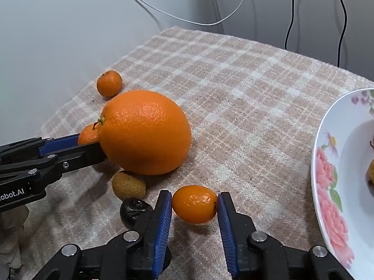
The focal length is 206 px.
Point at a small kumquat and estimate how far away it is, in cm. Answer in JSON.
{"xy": [194, 204], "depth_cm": 11.9}
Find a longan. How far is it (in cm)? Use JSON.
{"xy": [128, 184], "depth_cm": 14.8}
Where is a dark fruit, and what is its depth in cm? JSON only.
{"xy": [135, 207], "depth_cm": 13.6}
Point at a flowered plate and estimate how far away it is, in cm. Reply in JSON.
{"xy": [354, 235], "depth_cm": 8.8}
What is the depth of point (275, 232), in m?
0.12
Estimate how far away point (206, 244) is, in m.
0.13
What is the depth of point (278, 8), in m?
0.34
